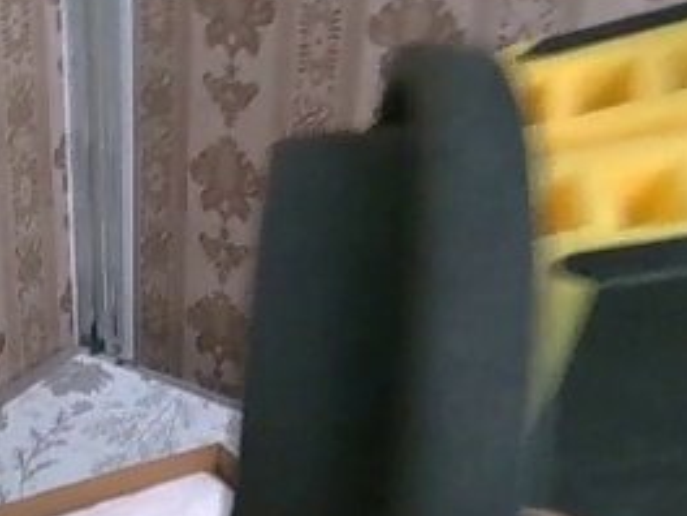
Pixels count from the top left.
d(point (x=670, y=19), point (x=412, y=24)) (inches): 22.7
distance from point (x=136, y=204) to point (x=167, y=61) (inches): 5.3
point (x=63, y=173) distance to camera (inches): 32.8
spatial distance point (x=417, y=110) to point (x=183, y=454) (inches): 23.3
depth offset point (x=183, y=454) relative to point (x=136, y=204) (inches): -8.4
